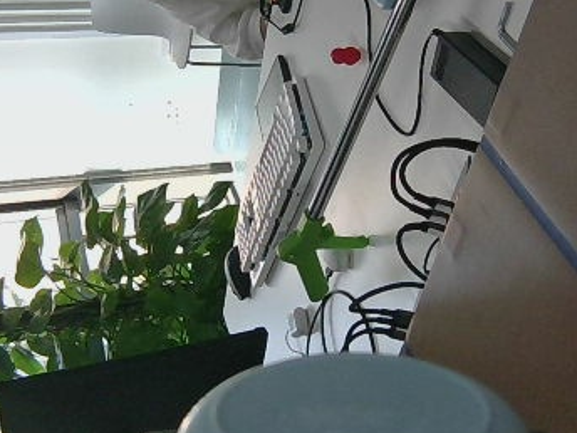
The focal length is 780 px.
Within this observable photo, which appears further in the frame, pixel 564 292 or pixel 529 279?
pixel 529 279

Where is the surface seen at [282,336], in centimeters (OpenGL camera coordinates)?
(-1.0, -20.5, -134.4)

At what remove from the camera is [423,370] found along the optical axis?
0.463 ft

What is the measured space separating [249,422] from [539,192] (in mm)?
447

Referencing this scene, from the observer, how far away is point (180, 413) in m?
1.010

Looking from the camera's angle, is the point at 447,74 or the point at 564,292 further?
the point at 447,74

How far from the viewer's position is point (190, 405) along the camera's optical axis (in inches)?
39.61

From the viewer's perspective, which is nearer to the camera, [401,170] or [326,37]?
[401,170]

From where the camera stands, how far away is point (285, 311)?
4.316 ft

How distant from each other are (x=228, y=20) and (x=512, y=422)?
1.488 m

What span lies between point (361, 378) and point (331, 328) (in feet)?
3.254

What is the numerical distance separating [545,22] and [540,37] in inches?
0.41

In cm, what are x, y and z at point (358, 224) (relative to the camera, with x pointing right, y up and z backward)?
(8.9, -0.9, -99.7)

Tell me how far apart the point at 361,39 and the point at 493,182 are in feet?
1.332

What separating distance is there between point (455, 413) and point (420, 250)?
0.676m

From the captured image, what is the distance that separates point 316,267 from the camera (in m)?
0.975

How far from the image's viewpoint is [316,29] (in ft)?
3.479

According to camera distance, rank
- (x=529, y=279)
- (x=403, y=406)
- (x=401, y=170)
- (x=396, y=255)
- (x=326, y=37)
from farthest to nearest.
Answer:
1. (x=326, y=37)
2. (x=396, y=255)
3. (x=401, y=170)
4. (x=529, y=279)
5. (x=403, y=406)

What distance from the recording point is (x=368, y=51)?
0.925 m

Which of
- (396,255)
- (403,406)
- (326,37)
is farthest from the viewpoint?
(326,37)

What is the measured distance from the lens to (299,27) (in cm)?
112.2

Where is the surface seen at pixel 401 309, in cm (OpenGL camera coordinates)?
(12.3, -10.1, -85.4)

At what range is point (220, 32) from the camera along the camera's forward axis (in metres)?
1.567
